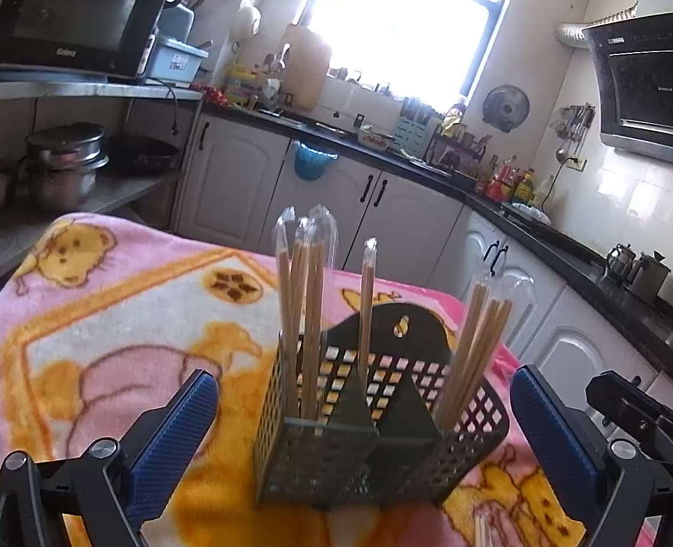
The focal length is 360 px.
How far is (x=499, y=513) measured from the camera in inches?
10.81

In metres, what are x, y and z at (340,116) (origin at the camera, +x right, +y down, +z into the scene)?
(0.015, -0.887, 1.918)

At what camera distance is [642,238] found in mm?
1051

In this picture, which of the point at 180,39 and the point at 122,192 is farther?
the point at 180,39

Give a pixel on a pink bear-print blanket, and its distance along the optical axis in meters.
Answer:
(84, 325), 0.317 meters

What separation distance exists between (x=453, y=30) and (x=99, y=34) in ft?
6.707

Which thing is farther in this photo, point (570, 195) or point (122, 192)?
point (570, 195)

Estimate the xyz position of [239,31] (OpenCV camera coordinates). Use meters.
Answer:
(-0.517, -1.235, 1.506)

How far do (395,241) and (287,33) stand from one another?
4.281 ft

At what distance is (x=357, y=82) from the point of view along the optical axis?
73.11 inches

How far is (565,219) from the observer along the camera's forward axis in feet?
5.113

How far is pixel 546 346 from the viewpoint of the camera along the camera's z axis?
0.816 meters

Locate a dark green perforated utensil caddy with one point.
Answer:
(377, 431)

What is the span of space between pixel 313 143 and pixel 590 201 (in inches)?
52.39

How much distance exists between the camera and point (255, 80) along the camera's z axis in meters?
1.669

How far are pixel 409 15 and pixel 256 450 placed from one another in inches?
91.51

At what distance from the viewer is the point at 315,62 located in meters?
1.766

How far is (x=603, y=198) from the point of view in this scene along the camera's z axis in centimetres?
131.9

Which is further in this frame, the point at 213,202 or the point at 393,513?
the point at 213,202
